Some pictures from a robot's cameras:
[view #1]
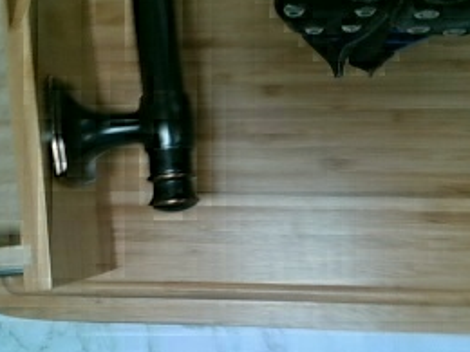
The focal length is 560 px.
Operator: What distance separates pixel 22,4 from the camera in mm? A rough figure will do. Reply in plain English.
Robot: The z-distance from the camera to pixel 22,4 is 255 mm.
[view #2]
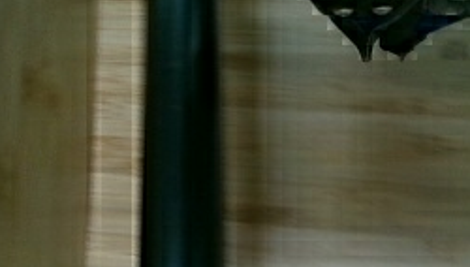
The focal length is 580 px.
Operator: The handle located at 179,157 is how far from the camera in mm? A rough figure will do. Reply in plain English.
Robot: The camera sees the handle located at 179,157 at a depth of 151 mm.
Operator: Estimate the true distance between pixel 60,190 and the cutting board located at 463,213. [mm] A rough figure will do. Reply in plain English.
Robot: Straight-line distance, pixel 60,190 to the cutting board located at 463,213: 136 mm.
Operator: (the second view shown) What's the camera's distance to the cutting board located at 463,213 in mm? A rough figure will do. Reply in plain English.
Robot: The depth of the cutting board located at 463,213 is 191 mm.
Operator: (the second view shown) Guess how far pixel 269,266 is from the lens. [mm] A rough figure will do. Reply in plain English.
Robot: Judging by eye, pixel 269,266 is 198 mm from the camera.
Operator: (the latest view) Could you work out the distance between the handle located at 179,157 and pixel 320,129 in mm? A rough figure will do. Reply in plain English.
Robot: The segment joining the handle located at 179,157 and pixel 320,129 has a length of 77 mm.
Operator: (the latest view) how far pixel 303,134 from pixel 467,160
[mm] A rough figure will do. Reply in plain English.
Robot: The actual distance between pixel 303,134 and pixel 467,160 is close to 58 mm.
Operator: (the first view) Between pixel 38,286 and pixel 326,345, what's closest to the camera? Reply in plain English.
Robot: Of pixel 38,286 and pixel 326,345, the lower depth value goes to pixel 38,286.
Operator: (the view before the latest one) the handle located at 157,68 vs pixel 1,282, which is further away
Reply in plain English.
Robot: Of the pair the handle located at 157,68 and pixel 1,282, the one farther out is pixel 1,282.
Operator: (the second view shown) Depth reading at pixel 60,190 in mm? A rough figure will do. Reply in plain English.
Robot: The camera is separated from pixel 60,190 by 198 mm.
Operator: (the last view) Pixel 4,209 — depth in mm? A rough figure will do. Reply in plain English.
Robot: Pixel 4,209 is at a depth of 163 mm.
